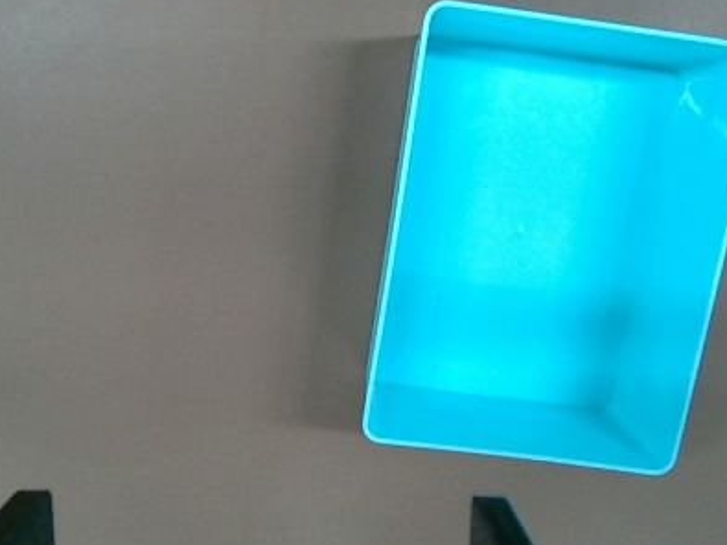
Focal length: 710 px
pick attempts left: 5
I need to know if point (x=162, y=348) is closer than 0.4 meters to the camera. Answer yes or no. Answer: No
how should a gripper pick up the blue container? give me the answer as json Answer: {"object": "blue container", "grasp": "pinch one of the side walls at the rim", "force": "gentle but firm", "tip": "lift slowly and keep it level"}
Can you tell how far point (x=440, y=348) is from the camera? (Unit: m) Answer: 0.64
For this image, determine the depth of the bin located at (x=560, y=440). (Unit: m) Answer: 0.59
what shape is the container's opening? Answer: rectangle with rounded corners
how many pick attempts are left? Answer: there are 5 pick attempts left.
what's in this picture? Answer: an open, bright blue container sits on a plain grey-brown surface, with two dark gripper tips poking in at the bottom edge.
